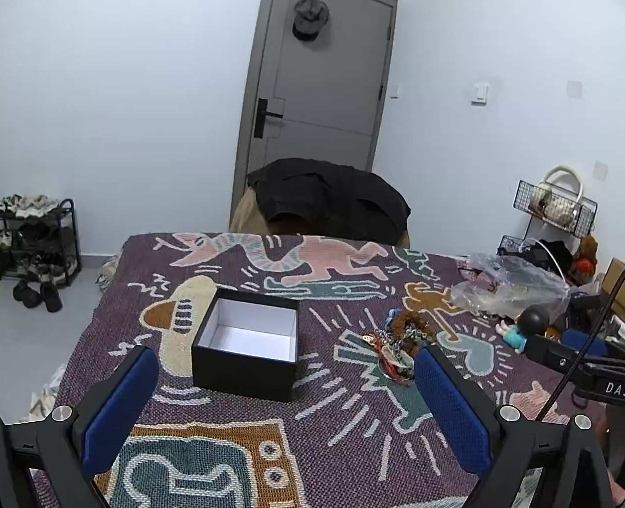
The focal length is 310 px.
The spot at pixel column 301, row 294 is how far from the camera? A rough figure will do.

Around 50 centimeters.

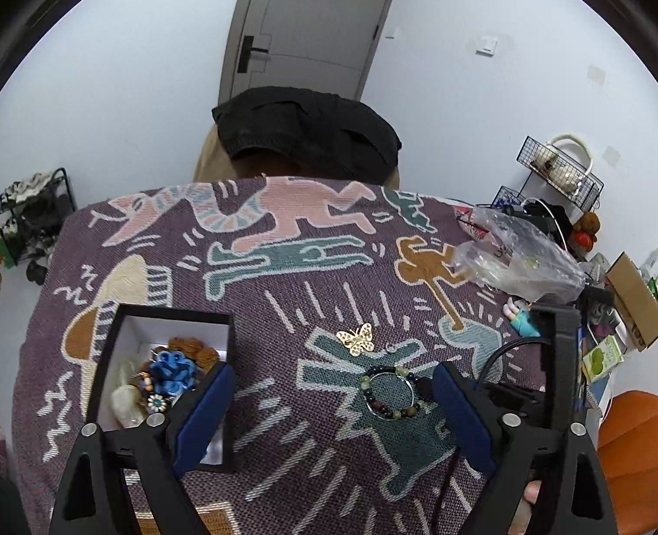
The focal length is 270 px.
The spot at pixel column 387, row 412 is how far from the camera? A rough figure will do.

Around 21 centimeters.

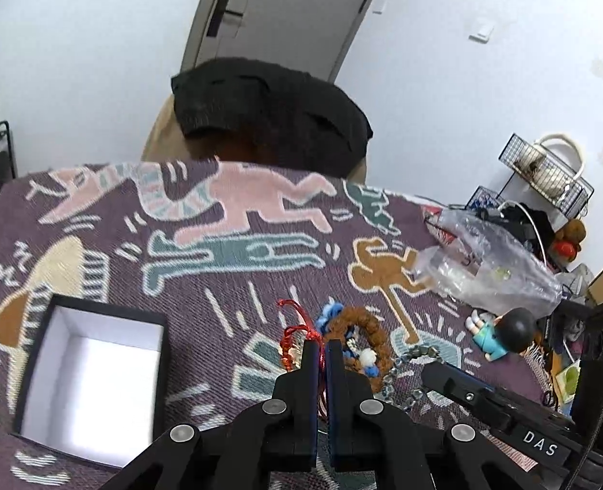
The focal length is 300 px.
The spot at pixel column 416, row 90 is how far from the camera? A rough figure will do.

Around 107 centimeters.

